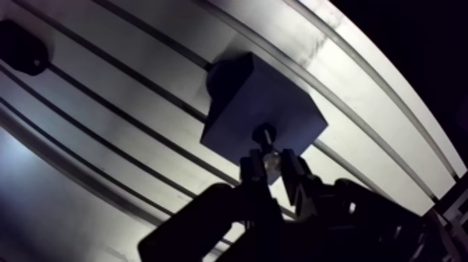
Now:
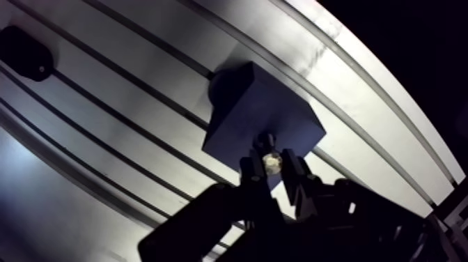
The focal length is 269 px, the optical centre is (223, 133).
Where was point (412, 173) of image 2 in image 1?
[414, 165]
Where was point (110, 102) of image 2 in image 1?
[106, 95]
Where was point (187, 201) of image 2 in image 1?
[186, 196]
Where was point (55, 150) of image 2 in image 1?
[51, 145]
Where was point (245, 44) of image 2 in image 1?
[244, 34]
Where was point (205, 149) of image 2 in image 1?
[203, 142]
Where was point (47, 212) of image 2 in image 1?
[44, 209]
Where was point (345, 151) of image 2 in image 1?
[346, 143]
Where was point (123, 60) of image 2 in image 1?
[119, 53]
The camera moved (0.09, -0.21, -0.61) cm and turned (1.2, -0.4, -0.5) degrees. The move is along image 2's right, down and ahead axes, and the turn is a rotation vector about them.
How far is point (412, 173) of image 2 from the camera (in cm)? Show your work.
In image 1: (414, 165)
Lens distortion: too large to triangulate
Depth by eye ≈ 29.6 cm
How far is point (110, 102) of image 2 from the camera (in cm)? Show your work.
In image 1: (106, 95)
Lens distortion: too large to triangulate
Depth by eye ≈ 28.6 cm
